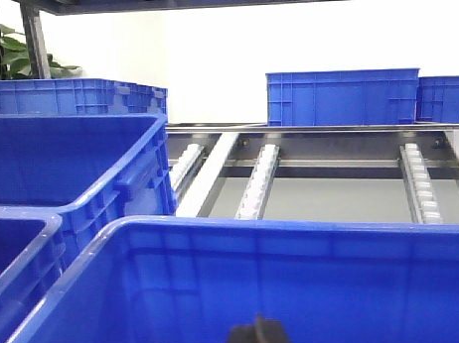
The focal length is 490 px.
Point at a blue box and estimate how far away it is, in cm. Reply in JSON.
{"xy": [376, 96], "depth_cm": 145.1}
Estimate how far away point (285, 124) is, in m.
1.522
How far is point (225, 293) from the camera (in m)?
0.499
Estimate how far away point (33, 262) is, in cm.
43.8
